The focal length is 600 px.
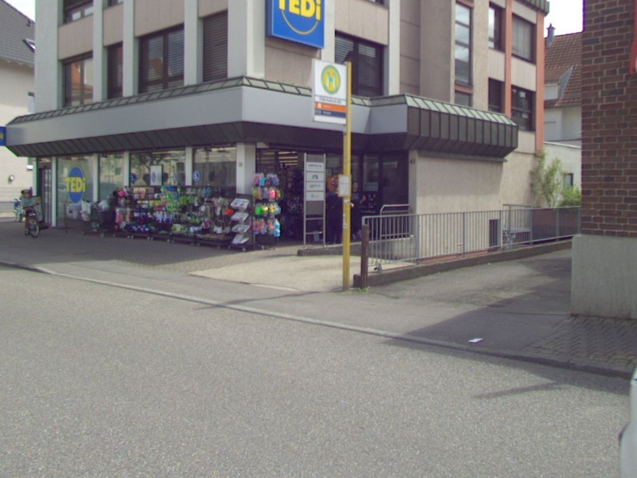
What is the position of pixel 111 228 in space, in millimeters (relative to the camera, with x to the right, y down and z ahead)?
(-6563, -343, 19242)

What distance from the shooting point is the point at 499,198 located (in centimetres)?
2086

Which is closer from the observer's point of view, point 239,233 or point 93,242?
point 239,233

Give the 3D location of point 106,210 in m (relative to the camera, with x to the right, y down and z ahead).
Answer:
(-6.33, -0.83, 18.08)

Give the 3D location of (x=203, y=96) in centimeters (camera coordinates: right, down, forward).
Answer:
(-271, -326, 1409)

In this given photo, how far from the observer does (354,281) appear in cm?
982

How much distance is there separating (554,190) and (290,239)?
14.9m

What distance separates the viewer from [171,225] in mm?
16580

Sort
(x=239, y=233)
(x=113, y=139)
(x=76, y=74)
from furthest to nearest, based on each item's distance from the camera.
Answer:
(x=76, y=74)
(x=113, y=139)
(x=239, y=233)

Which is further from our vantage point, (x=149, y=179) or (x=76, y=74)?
(x=76, y=74)

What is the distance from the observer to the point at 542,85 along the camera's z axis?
28050 mm

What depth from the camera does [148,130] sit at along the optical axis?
622 inches

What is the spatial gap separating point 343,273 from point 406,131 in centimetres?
586

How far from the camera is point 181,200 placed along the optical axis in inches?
616

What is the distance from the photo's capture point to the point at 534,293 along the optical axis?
929cm

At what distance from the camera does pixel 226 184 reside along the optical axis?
16.3m

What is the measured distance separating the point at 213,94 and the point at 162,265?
3.98m

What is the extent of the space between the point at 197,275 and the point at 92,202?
41.5 ft

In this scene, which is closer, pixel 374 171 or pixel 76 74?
pixel 374 171

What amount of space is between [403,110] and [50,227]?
1384cm

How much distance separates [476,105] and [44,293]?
16688mm

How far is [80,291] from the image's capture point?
10.2m

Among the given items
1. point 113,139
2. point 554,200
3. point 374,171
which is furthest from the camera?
point 554,200
